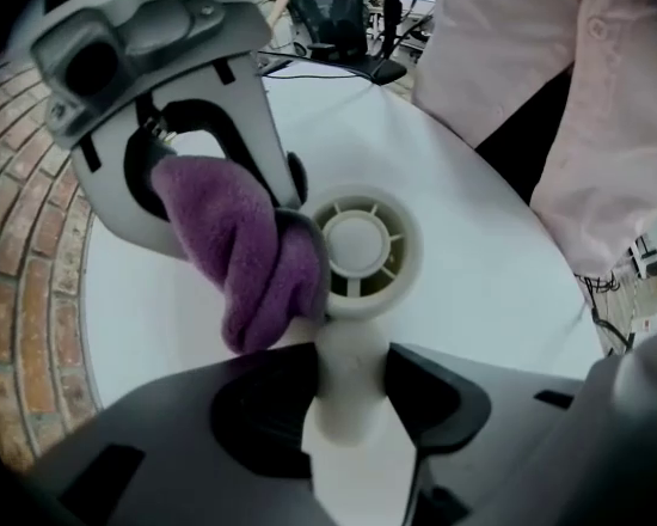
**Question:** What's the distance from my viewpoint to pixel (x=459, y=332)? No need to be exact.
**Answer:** 4 inches

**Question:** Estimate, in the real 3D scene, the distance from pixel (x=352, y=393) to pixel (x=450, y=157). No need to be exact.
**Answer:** 9 inches

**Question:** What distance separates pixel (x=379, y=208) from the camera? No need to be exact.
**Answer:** 4 inches

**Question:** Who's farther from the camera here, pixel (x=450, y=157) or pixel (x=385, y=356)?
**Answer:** Pixel (x=450, y=157)

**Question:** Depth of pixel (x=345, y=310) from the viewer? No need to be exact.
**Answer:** 3 inches

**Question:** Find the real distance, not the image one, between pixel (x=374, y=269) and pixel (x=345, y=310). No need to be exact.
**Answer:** 1 inch

